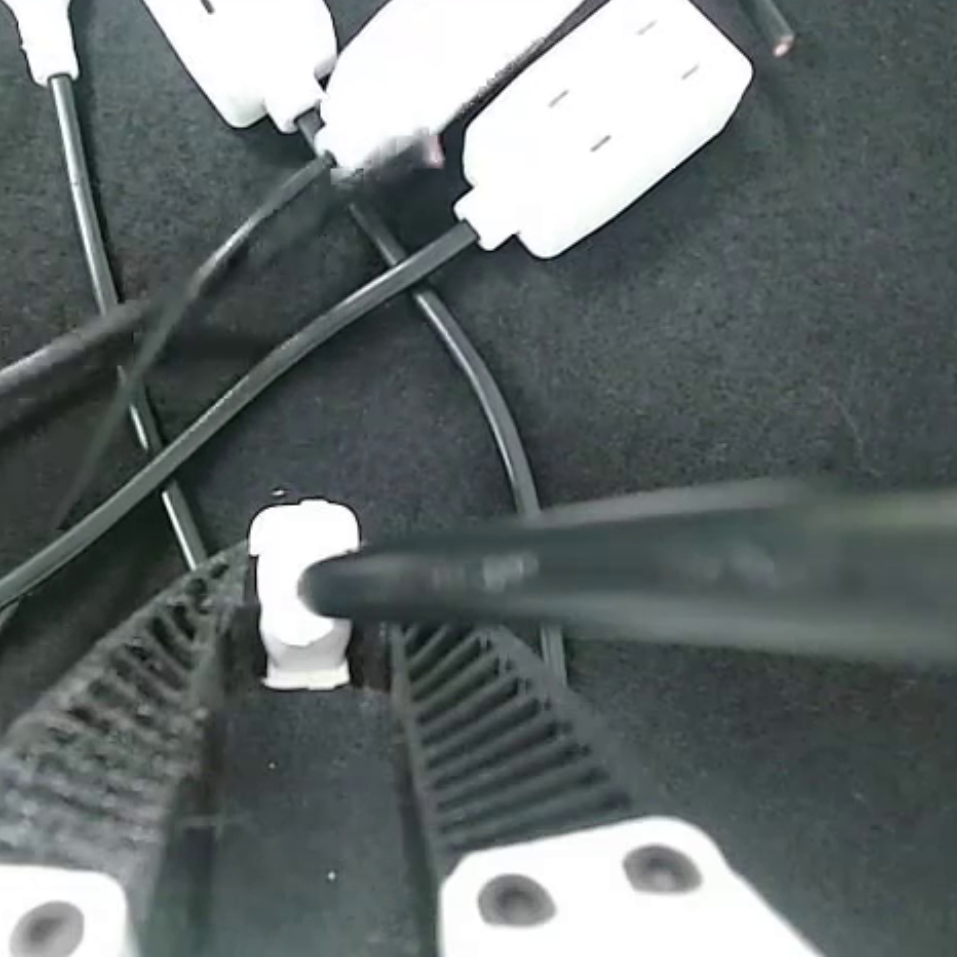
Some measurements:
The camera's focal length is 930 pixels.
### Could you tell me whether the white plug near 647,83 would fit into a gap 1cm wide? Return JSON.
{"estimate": false}

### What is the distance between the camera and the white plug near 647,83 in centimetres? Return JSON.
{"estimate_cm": 17.1}

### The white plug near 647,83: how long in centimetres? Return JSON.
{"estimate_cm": 5.6}

